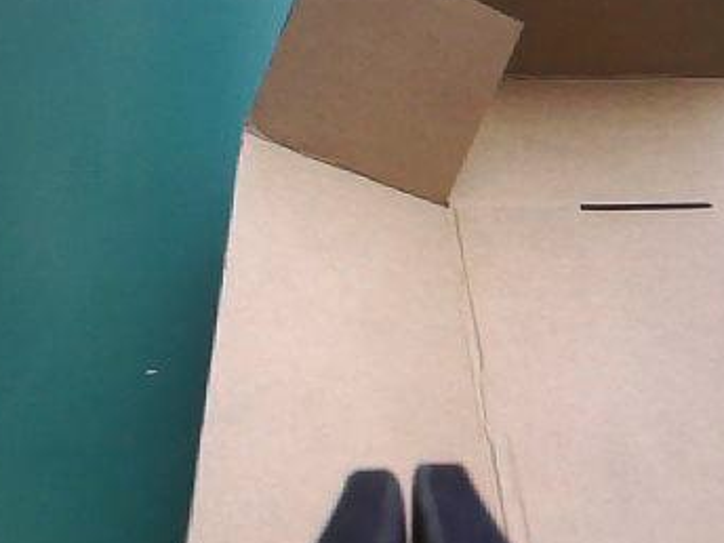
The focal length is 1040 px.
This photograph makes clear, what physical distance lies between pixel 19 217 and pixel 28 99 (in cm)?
10.1

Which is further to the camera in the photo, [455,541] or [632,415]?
[632,415]

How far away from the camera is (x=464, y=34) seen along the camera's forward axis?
438 millimetres

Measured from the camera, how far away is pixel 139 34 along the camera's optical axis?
590 millimetres

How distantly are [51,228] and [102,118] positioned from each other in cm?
8.9

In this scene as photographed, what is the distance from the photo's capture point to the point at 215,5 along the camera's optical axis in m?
0.624

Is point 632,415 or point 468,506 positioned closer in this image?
point 468,506

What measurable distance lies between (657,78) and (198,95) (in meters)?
0.246

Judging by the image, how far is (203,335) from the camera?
402mm

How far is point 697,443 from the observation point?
1.205 feet

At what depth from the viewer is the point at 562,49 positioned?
537mm

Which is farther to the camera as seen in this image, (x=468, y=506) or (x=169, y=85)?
(x=169, y=85)

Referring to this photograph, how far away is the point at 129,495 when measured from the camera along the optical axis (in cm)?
34.4

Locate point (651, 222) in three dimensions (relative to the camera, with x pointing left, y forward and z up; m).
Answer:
(-0.131, 0.466, 0.022)

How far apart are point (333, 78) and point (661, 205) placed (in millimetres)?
165

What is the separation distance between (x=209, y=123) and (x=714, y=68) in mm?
269

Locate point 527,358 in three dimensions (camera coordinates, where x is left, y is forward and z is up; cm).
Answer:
(-6.3, 39.6, -3.4)

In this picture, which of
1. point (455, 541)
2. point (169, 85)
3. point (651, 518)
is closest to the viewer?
point (455, 541)

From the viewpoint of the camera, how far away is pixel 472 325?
0.409 m

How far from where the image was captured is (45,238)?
1.458ft

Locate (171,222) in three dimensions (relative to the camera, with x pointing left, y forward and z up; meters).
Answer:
(0.083, 0.456, 0.022)

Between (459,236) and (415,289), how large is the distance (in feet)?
0.156

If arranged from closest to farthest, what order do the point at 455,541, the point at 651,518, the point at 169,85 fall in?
1. the point at 455,541
2. the point at 651,518
3. the point at 169,85
